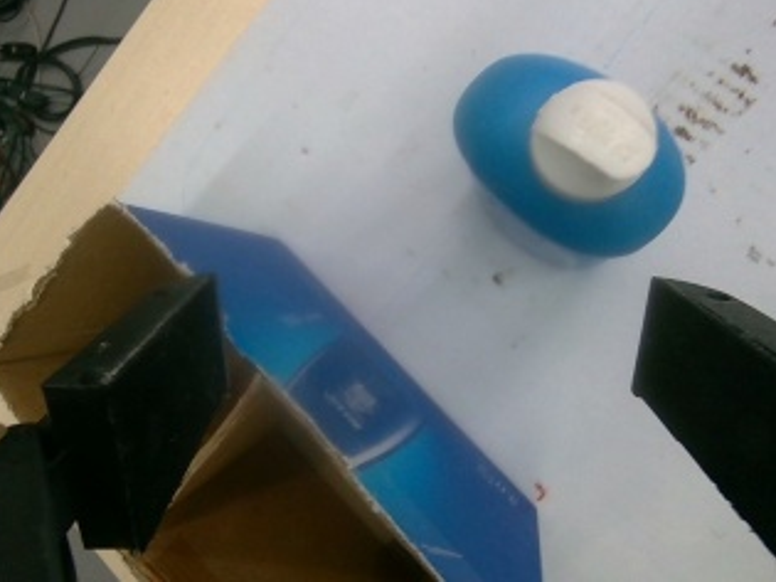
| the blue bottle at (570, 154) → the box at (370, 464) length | 13.5 centimetres |
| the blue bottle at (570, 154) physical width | 5.4 centimetres |
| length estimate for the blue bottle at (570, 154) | 8.0 centimetres |
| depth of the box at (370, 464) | 20.8 centimetres |
